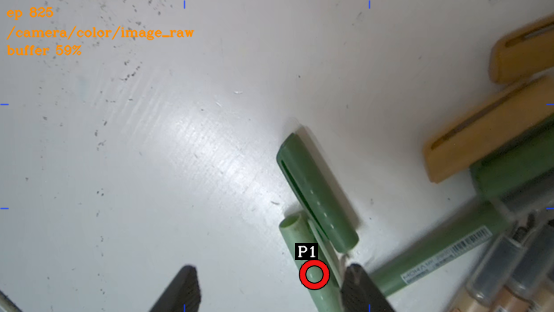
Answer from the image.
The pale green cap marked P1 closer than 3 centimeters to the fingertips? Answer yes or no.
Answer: no
